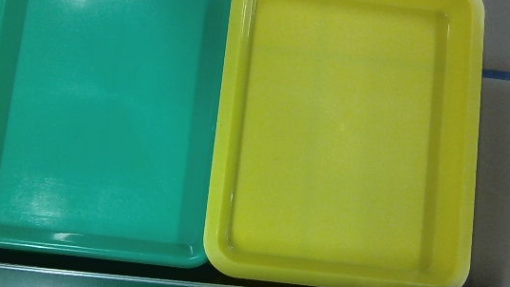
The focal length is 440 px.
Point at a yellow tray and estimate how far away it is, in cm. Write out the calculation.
Pixel: (342, 176)
Opposite edges: (219, 111), (476, 141)
Size in the image = sqrt((476 - 219)**2 + (141 - 111)**2) = 259 px
True size ~ 25.9 cm
Distance from the camera = focal length * true size / size in the image = 440 * 25.9 / 259 = 44.0 cm
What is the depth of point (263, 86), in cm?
46.9
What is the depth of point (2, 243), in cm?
42.4
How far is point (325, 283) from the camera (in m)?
0.426
